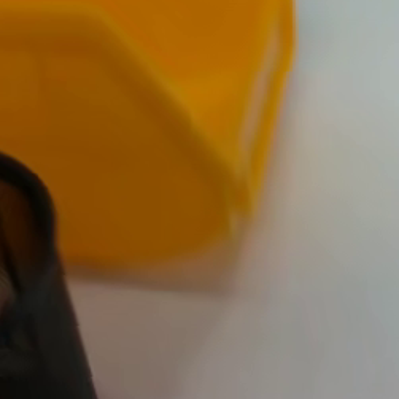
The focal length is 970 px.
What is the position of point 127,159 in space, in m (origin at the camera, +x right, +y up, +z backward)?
(-0.024, 0.013, -0.325)

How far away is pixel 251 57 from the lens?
1.183 feet

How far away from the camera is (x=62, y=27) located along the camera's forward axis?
287 millimetres

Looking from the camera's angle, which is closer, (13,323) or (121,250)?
(13,323)

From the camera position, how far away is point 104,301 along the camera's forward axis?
36.3 centimetres

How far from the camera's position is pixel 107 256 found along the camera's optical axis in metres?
0.37

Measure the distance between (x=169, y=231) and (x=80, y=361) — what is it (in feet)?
0.28

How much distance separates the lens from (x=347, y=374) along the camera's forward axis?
1.075ft

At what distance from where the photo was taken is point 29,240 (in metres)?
0.27

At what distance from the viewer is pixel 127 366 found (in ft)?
1.12

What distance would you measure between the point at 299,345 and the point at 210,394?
0.04 metres

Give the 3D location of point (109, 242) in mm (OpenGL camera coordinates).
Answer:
(-33, -16, -362)

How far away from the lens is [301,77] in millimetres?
453

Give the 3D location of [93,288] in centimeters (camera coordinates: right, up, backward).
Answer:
(-3.9, -3.3, -36.9)

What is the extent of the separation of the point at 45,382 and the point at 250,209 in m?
0.12

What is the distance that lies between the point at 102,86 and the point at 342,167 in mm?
137

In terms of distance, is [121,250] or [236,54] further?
[236,54]

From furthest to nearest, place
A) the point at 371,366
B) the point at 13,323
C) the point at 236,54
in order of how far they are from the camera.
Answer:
the point at 236,54, the point at 371,366, the point at 13,323

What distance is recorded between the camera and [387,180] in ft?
1.30

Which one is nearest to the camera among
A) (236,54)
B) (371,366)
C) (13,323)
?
(13,323)

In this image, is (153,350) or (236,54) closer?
(153,350)

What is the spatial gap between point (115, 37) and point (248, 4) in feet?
0.45

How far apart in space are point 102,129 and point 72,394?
91 millimetres
